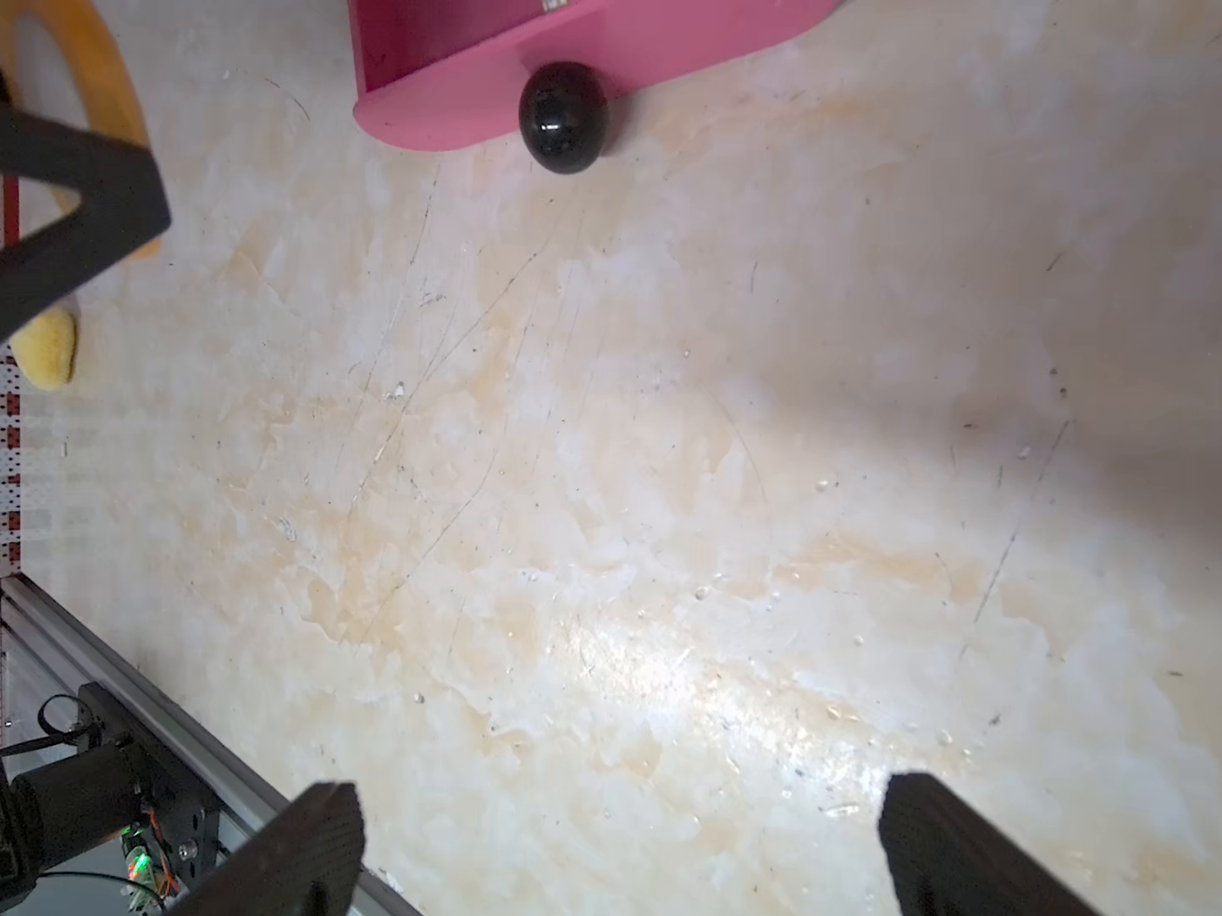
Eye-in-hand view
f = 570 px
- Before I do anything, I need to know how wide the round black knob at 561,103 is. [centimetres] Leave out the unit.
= 2.9
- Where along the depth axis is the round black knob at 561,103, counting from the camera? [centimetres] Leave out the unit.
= 18.6
